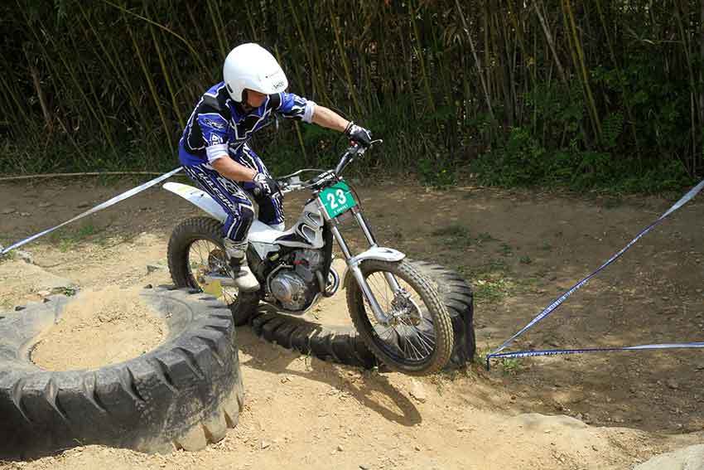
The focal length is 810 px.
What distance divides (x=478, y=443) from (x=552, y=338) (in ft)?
4.28

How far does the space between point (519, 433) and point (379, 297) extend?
1070 millimetres

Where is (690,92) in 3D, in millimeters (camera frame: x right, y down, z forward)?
(2863, -1205, 6836)

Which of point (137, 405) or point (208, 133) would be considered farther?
point (208, 133)

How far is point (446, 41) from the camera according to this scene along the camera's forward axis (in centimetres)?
764

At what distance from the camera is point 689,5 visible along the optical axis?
22.0 feet

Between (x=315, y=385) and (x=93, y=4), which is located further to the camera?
(x=93, y=4)

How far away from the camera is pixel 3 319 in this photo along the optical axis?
13.1 ft

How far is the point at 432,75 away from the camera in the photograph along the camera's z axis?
8055 millimetres

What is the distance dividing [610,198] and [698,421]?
10.8ft

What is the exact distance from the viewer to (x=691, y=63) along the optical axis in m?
6.71

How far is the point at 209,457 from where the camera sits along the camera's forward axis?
351 centimetres

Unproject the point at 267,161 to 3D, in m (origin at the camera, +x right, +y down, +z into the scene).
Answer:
(-0.94, -0.82, 8.97)

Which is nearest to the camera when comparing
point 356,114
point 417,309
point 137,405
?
point 137,405

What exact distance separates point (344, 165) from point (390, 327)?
89 cm

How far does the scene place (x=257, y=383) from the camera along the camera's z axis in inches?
168

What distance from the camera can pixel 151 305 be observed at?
13.4 feet

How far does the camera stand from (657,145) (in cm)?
715

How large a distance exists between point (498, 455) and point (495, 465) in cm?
8

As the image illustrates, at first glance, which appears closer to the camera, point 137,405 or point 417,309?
point 137,405

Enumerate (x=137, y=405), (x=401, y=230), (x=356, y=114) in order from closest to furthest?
(x=137, y=405)
(x=401, y=230)
(x=356, y=114)

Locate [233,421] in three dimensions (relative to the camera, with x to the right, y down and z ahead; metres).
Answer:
(-0.55, 0.87, 3.76)

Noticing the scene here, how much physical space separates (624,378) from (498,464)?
123cm
